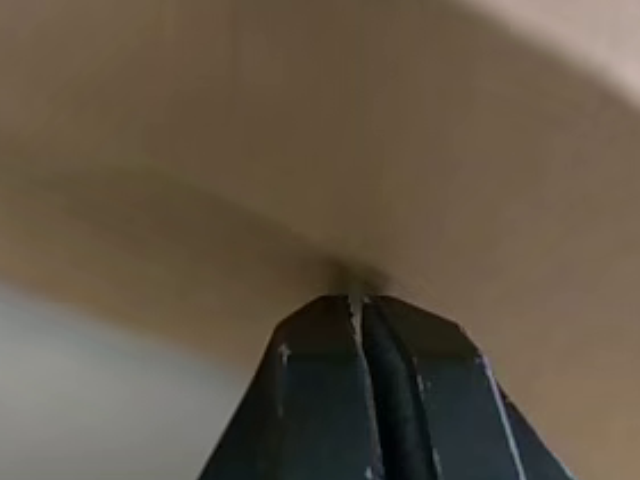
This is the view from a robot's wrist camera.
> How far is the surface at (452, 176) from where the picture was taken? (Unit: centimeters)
It's about 8.1 centimeters away.
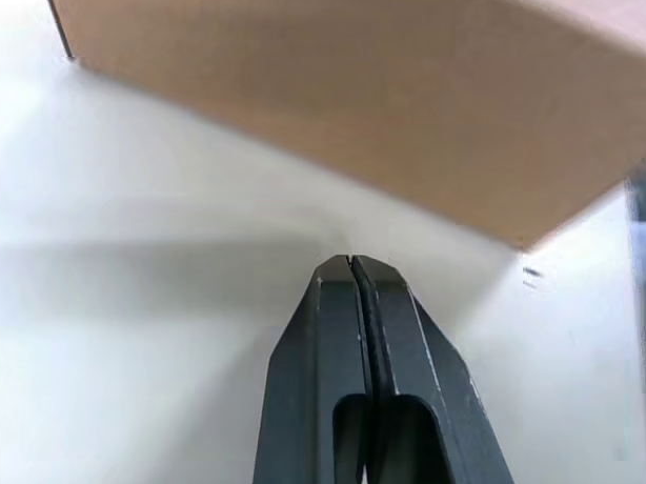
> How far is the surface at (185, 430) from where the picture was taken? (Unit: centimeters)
It's about 8.0 centimeters away.
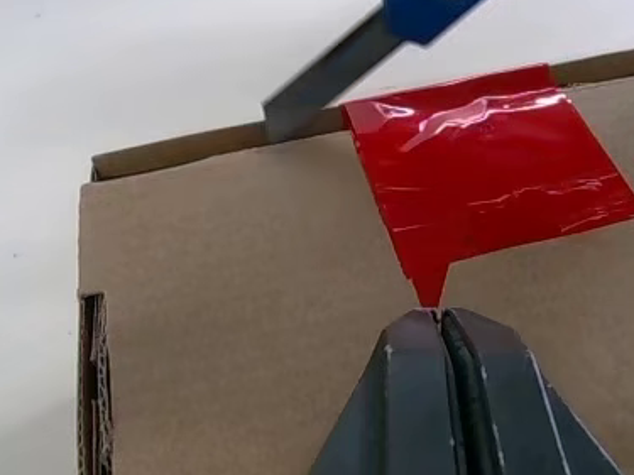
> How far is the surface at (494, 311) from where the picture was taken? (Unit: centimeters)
It's about 10.6 centimeters away.
